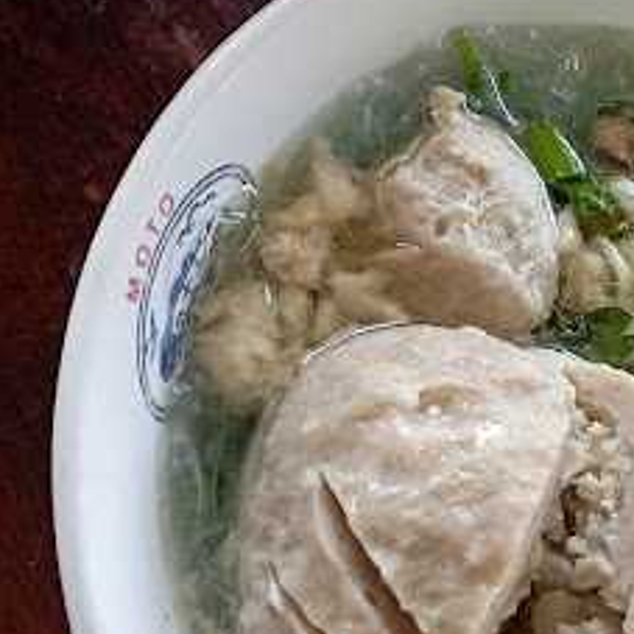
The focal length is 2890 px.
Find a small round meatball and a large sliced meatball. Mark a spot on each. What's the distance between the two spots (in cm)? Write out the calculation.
Small round meatball: pixel (470, 227), depth ≈ 47.1 cm
Large sliced meatball: pixel (397, 509), depth ≈ 42.5 cm
Difference in the image plane ≈ 4.2 cm
Depth difference = 47.1 - 42.5 = 4.6 cm
Total distance = √(difference in the image plane² + depth difference²) = √(4.2² + 4.6²) = 6.2 cm
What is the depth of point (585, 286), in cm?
48.5
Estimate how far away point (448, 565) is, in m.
0.42
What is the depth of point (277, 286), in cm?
46.9
